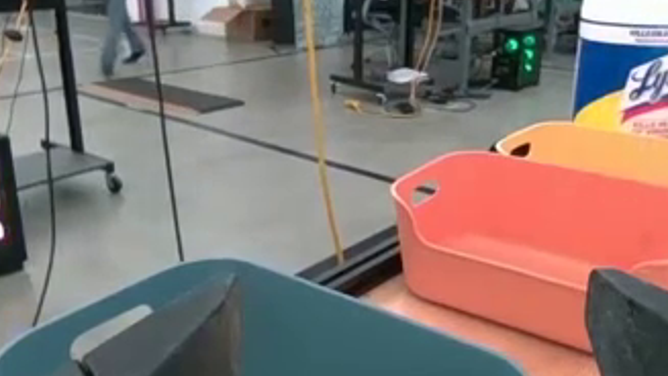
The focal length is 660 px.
depth of the spot at (415, 311)
[centimetres]
=> 46.8
The spot at (517, 332): less than 70 centimetres from camera?
=> yes
Which one is closer up, the spot at (595, 182) or the spot at (309, 256)?
=> spot at (595, 182)
Distance of the spot at (293, 229) from the lens? [centimetres]
=> 228.8
The spot at (244, 244) — depth? [centimetres]
=> 219.1
What is the distance between the camera and the spot at (287, 317)? [centimetres]
=> 34.6
